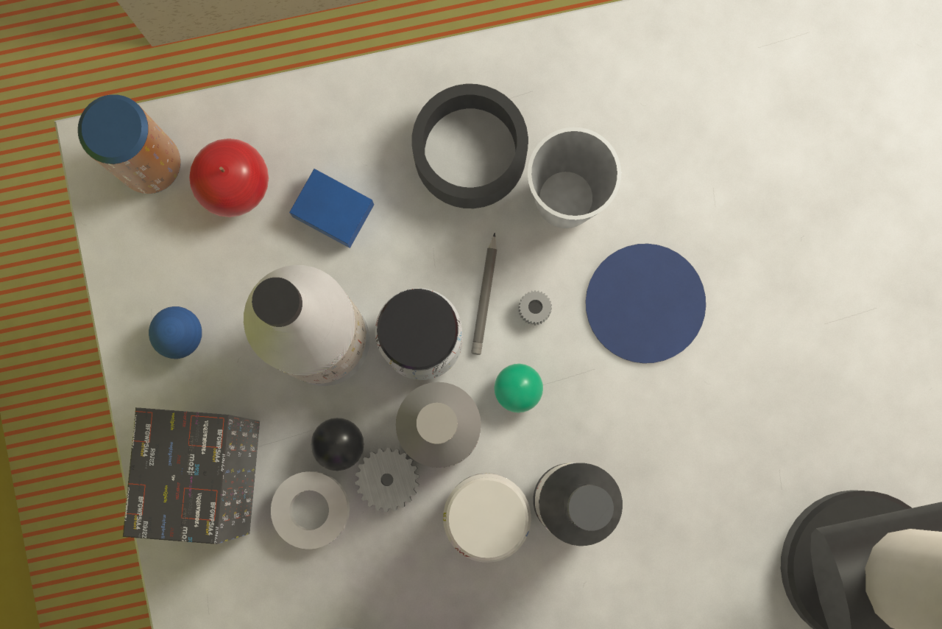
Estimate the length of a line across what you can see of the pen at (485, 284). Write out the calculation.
Real size ≈ 10.2 cm
Edge pixels: (475, 354), (494, 233)
Apparent size = √((494 - 475)² + (354 - 233)²) = 122 px
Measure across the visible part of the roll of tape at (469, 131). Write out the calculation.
Real size ≈ 10.0 cm
Edge pixels: (469, 84), (469, 208)
Apparent size = 208 - 84 = 124 px
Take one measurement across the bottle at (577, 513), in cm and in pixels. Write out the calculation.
Real size ≈ 5.8 cm
Edge pixels: (577, 463), (577, 545)
Apparent size = 545 - 463 = 82 px
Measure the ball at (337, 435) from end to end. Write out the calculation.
Real size ≈ 4.2 cm
Edge pixels: (337, 417), (337, 470)
Apparent size = 470 - 417 = 53 px
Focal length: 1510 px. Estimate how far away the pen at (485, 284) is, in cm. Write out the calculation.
Depth = focal length × real size / apparent size = 1510 × 10.2 / 122 = 126.2 cm
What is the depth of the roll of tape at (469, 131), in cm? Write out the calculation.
Depth = focal length × real size / apparent size = 1510 × 10.0 / 124 = 121.8 cm
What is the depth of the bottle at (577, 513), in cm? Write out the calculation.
Depth = focal length × real size / apparent size = 1510 × 5.8 / 82 = 106.8 cm
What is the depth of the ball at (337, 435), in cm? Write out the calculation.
Depth = focal length × real size / apparent size = 1510 × 4.2 / 53 = 119.7 cm
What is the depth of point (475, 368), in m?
1.243
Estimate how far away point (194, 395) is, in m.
1.242
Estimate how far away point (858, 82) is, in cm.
126.6
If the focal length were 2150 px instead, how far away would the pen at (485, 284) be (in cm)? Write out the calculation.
Depth = focal length × real size / apparent size = 2150 × 10.2 / 122 = 179.8 cm
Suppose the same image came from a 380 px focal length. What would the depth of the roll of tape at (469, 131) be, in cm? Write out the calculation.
Depth = focal length × real size / apparent size = 380 × 10.0 / 124 = 30.6 cm
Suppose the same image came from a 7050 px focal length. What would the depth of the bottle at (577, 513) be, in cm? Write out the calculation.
Depth = focal length × real size / apparent size = 7050 × 5.8 / 82 = 498.7 cm
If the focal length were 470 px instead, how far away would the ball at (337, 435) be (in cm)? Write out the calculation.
Depth = focal length × real size / apparent size = 470 × 4.2 / 53 = 37.2 cm
